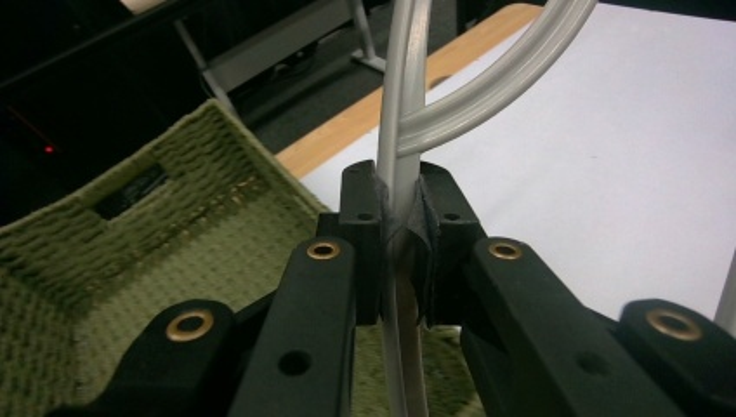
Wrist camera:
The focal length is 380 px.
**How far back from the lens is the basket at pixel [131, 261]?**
Somewhere near 42.2 centimetres.

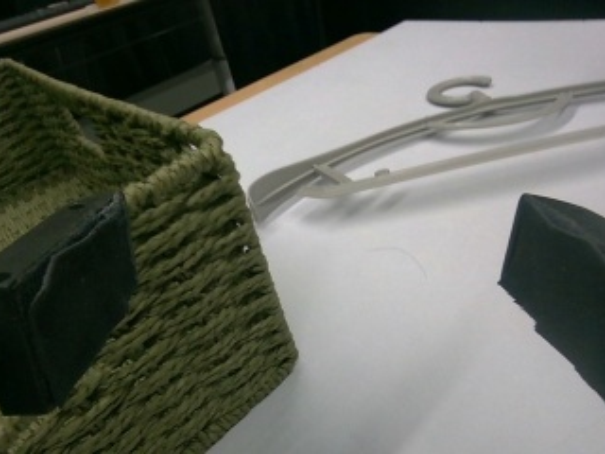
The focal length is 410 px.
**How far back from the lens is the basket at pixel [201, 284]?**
Somewhere near 14.3 centimetres.

